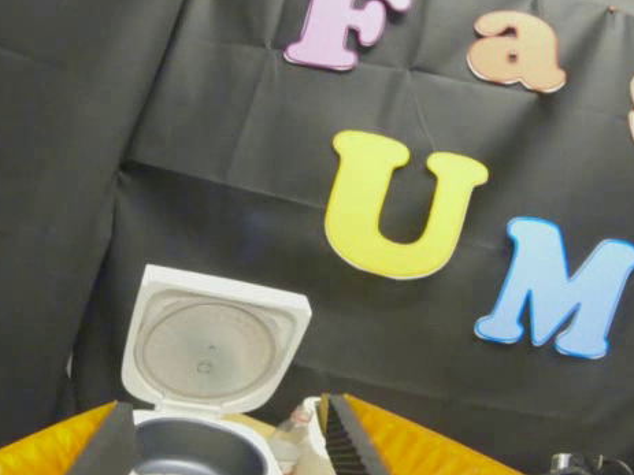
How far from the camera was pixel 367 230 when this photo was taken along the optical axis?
1.01 m

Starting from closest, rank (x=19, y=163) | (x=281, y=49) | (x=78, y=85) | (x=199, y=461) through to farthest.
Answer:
(x=199, y=461), (x=19, y=163), (x=78, y=85), (x=281, y=49)

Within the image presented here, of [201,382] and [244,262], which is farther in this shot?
[244,262]

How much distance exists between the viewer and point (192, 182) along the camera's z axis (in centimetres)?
109.6

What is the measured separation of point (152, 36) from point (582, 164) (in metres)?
1.23

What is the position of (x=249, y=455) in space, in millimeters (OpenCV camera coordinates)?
(-89, 394, 613)

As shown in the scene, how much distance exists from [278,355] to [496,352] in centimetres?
57.4

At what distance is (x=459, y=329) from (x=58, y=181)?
1.04 meters

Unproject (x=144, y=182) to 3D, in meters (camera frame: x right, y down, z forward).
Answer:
(-0.468, -0.169, 1.118)

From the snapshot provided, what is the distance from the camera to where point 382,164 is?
1.01m

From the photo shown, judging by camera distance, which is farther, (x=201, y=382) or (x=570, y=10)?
(x=570, y=10)

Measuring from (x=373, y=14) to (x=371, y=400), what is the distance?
114.3 centimetres

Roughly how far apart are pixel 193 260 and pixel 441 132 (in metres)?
0.72

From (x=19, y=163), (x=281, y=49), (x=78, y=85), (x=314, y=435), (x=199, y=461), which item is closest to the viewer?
(x=199, y=461)

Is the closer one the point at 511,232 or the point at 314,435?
the point at 314,435

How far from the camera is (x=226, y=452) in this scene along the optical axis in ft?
2.08

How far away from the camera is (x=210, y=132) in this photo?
1.11m

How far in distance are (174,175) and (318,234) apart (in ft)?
1.39

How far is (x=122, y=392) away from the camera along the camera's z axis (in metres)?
1.11

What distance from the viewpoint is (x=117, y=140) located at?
107.2 centimetres

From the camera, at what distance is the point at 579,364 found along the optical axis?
0.91 m

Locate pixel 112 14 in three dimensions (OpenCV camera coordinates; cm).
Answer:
(-51.0, -66.8, 91.5)

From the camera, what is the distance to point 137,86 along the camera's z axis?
1096 millimetres
